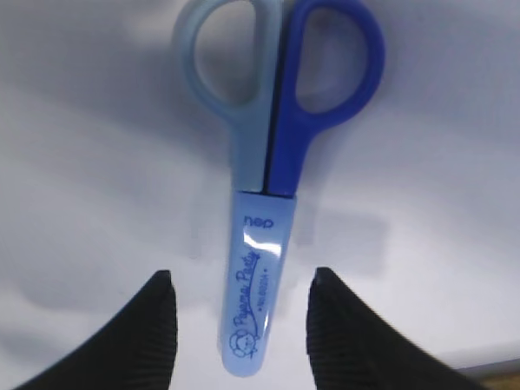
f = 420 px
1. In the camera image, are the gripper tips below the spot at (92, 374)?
No.
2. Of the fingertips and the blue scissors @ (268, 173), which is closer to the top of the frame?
The blue scissors @ (268, 173).
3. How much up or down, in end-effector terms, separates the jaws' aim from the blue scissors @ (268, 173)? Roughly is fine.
1 in up.
